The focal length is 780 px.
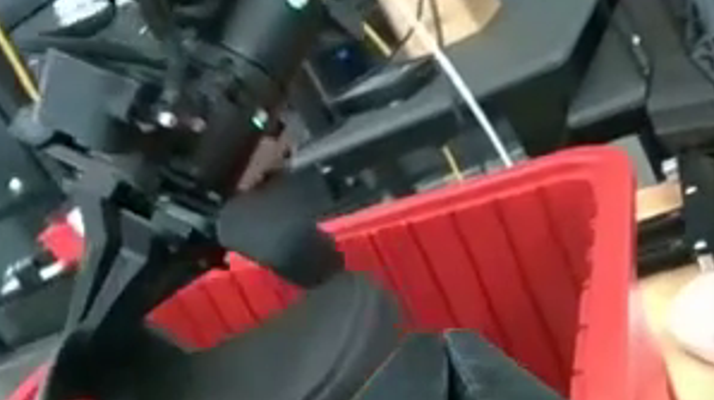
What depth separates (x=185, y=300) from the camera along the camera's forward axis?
2.132 feet

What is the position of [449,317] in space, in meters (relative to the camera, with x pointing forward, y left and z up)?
(0.577, -0.069, -0.088)

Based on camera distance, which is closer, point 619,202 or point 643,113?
point 619,202

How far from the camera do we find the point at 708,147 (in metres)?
0.660

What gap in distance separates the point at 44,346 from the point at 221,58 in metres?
5.153

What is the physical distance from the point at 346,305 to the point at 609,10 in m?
1.006

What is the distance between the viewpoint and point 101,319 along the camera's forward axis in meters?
0.360

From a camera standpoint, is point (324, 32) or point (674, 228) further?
point (674, 228)

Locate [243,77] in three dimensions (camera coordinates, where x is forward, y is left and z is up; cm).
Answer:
(36.5, 5.3, 5.7)

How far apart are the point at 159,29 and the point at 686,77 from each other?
1.442 feet

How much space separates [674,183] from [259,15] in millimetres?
610

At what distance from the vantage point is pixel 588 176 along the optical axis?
48.9 cm

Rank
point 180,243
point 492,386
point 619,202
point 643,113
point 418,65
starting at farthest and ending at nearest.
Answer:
1. point 418,65
2. point 643,113
3. point 619,202
4. point 180,243
5. point 492,386

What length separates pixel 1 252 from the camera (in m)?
5.189

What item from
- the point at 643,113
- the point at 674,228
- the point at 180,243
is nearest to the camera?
the point at 180,243

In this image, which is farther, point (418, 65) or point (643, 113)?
point (418, 65)

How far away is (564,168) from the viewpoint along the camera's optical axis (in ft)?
1.646

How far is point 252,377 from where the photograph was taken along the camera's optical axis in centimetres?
32.9

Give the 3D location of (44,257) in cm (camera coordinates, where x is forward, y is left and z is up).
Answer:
(269.0, 107.9, -20.1)

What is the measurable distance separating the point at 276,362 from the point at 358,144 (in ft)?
2.704

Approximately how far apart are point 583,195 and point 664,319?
215 millimetres

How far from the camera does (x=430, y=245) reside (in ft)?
1.825

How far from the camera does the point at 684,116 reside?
24.80 inches
